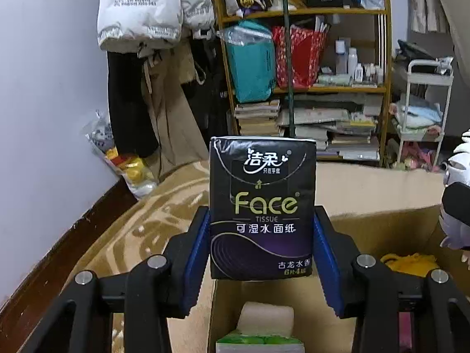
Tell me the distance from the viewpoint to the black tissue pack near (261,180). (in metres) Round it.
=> Roughly 0.10 m.
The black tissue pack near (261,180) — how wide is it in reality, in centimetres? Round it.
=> I'd say 4 cm.
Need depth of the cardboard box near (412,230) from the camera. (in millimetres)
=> Its depth is about 239 mm.
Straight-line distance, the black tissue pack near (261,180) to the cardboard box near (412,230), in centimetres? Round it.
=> 23 cm
